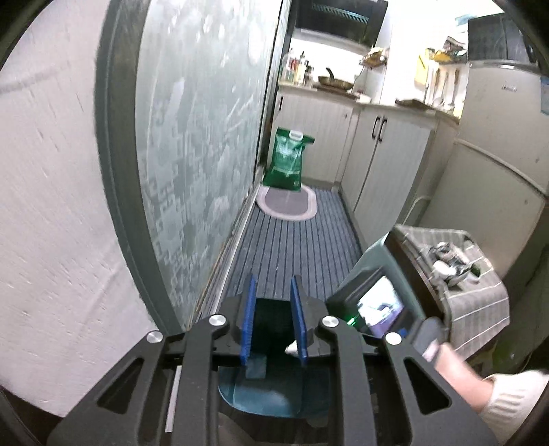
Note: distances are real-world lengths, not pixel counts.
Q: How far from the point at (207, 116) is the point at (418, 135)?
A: 70.5 cm.
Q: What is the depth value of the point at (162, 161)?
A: 23.0 cm.
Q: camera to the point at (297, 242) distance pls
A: 100.9 cm.
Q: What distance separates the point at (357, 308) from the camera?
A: 15.3 cm.
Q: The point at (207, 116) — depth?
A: 32.8 cm.
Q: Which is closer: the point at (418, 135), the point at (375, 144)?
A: The point at (418, 135).
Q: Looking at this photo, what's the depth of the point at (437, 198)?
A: 54.5 cm.
